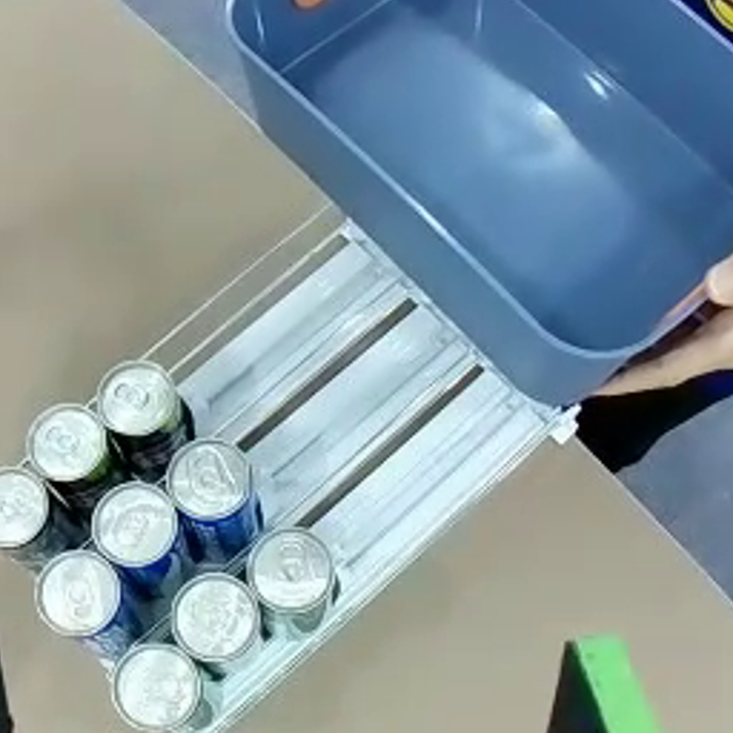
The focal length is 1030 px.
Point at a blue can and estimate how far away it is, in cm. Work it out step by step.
Position in the image: (210, 473)
Endpoints: (181, 513), (253, 485)
Apparent size = sqrt((253 - 181)**2 + (513 - 485)**2) = 77 px
Real size ~ 4.6 cm
Distance from the camera = focal length * real size / apparent size = 1030 * 4.6 / 77 = 61.5 cm
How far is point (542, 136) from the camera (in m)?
0.576
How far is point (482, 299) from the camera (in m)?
0.471
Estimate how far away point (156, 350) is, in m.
0.803
